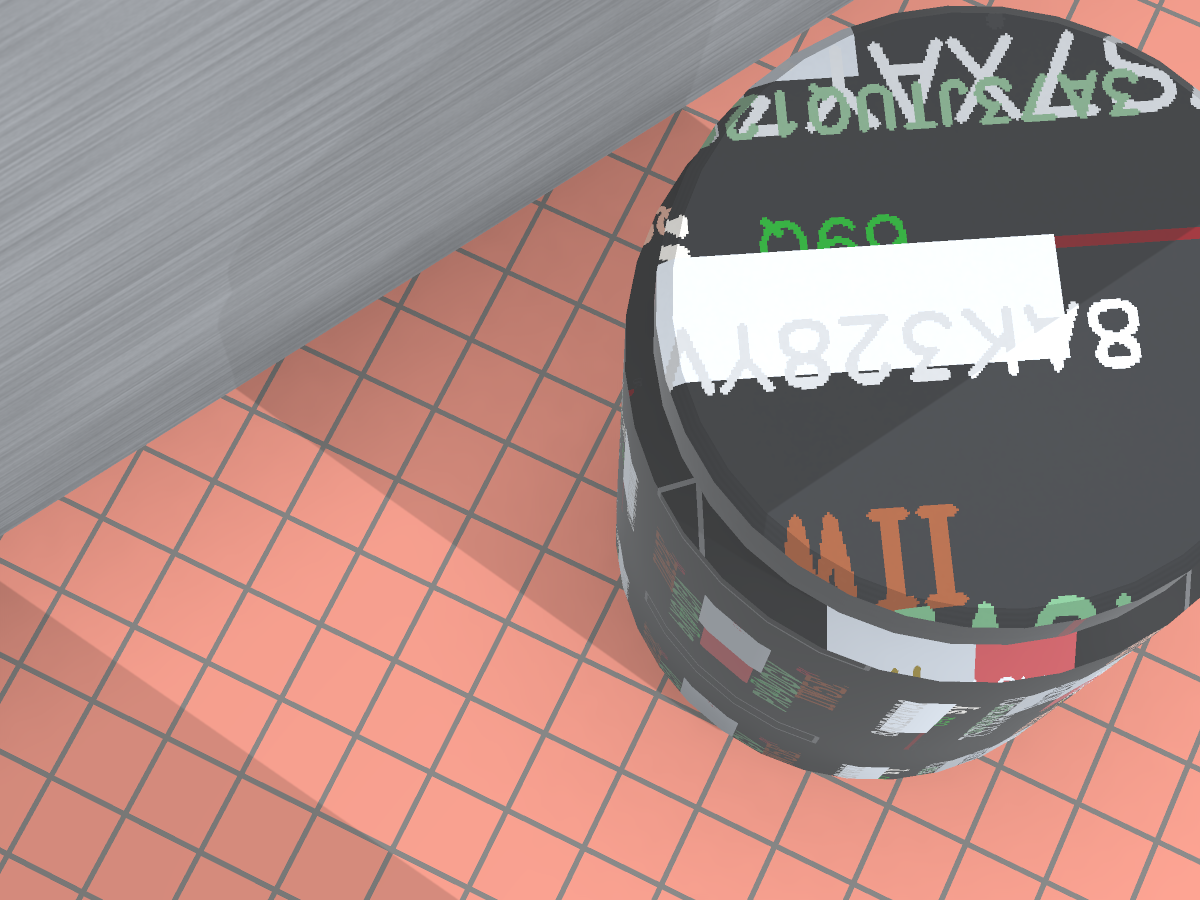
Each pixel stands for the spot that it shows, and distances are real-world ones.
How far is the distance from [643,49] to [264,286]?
75 millimetres

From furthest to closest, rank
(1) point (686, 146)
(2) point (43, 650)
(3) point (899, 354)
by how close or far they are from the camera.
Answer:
(1) point (686, 146), (2) point (43, 650), (3) point (899, 354)

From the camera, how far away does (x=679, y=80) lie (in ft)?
1.292

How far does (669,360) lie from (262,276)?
0.102 meters

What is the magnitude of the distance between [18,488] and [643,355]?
0.446 feet

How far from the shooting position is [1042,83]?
277 mm

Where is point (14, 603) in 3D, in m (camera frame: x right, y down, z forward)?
(-0.105, 0.028, 0.388)

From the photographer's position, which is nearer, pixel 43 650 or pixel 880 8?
pixel 43 650

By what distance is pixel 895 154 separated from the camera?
27.4cm

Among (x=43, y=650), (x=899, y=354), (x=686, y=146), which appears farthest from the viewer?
(x=686, y=146)

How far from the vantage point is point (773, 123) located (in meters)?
0.276

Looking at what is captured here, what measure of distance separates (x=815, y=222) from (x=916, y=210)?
0.013 meters

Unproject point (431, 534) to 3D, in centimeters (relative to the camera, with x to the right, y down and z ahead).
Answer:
(-3.1, 1.5, 39.2)

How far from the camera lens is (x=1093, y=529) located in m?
0.261

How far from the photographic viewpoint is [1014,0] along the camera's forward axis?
0.421 m

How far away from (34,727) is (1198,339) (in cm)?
21.8

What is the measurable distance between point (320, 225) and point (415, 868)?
114 mm

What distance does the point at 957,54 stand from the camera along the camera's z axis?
0.278 metres

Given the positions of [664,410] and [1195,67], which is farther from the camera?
[1195,67]

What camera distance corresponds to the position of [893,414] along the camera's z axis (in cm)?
26.5

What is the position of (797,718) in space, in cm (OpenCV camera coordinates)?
(3.0, 4.1, 33.1)

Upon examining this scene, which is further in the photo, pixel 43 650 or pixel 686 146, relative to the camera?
pixel 686 146

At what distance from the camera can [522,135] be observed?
0.365 meters
